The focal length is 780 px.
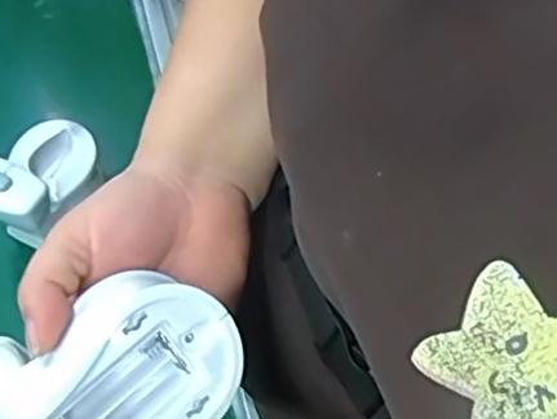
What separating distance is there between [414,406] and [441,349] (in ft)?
0.076

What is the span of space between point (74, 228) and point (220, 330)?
77 mm

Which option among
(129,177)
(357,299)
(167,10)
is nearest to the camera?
(357,299)

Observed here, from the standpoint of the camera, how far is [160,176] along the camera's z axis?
34.4 cm

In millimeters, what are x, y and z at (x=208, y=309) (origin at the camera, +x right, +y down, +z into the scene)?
(-28, 40, 307)

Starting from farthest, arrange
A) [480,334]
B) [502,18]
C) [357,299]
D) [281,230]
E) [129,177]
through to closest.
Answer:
[281,230] → [129,177] → [357,299] → [480,334] → [502,18]

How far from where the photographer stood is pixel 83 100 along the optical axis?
3.321 feet

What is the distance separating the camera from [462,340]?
0.247m

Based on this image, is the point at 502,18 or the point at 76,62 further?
the point at 76,62

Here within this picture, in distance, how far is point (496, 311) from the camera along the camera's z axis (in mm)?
238

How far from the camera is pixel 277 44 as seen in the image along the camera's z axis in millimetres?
298

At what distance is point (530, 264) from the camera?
23.1 centimetres

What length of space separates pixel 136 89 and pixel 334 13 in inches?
32.76

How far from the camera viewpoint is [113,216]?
33.1cm

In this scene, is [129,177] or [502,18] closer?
[502,18]

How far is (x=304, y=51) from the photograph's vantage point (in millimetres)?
282

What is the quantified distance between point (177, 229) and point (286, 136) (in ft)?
0.262

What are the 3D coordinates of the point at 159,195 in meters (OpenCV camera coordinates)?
(-0.053, -0.006, 0.340)

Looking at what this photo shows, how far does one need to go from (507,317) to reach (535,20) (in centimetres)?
8.5

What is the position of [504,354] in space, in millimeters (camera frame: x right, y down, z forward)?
(67, 43, 235)

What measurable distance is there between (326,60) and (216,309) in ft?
0.350

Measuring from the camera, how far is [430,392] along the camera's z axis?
0.835 ft
